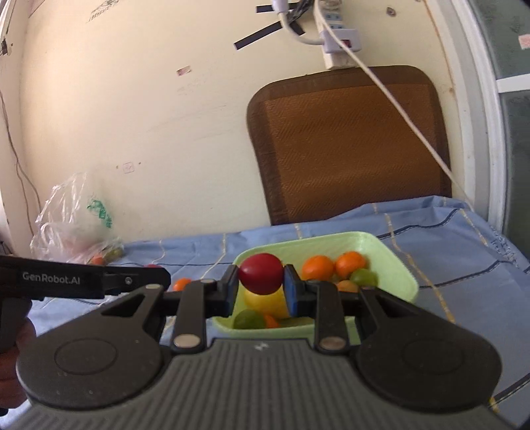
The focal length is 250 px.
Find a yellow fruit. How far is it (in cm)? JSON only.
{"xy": [273, 305], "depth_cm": 21.6}
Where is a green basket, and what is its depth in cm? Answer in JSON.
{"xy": [396, 279], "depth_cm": 20.1}
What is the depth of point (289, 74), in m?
0.416
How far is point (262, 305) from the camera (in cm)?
21.8
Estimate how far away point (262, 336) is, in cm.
16.1
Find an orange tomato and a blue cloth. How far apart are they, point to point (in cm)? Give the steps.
Orange tomato: at (319, 268), depth: about 28.0 cm
Blue cloth: at (446, 245), depth: about 29.1 cm
Offset across the image: about 21.1 cm
Depth offset = 29.1 - 28.0 = 1.1 cm
Distance = sqrt(offset across the image^2 + depth offset^2) = sqrt(21.1^2 + 1.1^2) = 21.1 cm
